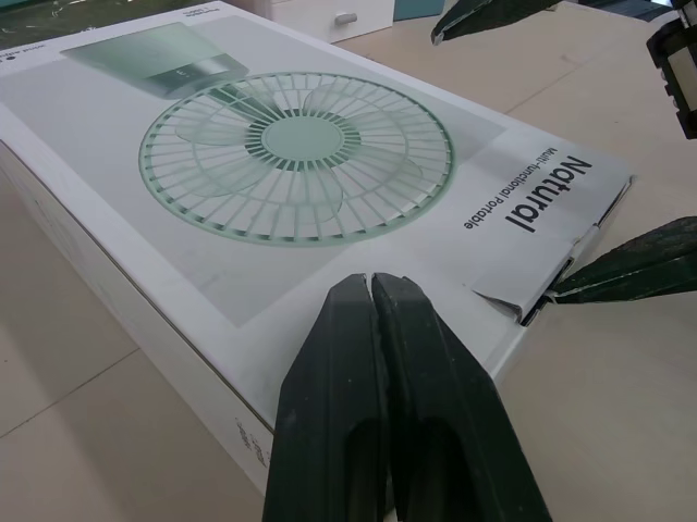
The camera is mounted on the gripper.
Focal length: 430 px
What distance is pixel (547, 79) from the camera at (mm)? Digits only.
432
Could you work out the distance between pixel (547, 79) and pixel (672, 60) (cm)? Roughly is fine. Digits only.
31
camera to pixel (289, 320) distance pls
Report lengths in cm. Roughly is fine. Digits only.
10
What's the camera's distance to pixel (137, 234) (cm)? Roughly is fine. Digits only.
12
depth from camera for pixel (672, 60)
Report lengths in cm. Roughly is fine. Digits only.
15
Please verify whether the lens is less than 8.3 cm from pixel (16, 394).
no
